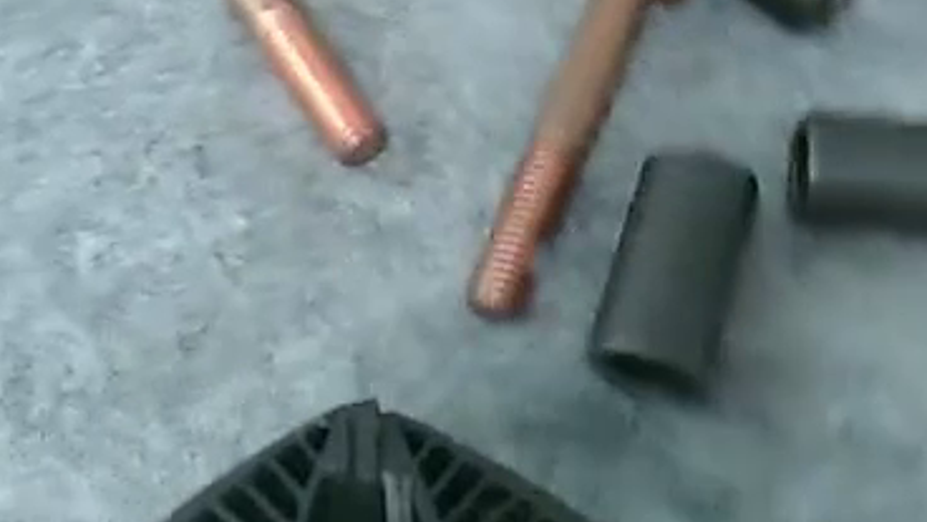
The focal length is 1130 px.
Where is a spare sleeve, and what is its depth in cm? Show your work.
Location: (673, 268)
Endpoints: (643, 383), (708, 152)
Span in the image = √((708 - 643)² + (383 - 152)²) = 240 px
Real span ≈ 3.6 cm
Depth = focal length · real span / span in the image = 1130 · 3.6 / 240 = 16.9 cm
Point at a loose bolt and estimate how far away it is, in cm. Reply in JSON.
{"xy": [565, 117], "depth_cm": 18.1}
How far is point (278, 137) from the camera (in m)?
0.194
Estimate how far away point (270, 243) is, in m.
0.185
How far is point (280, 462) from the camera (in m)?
0.119
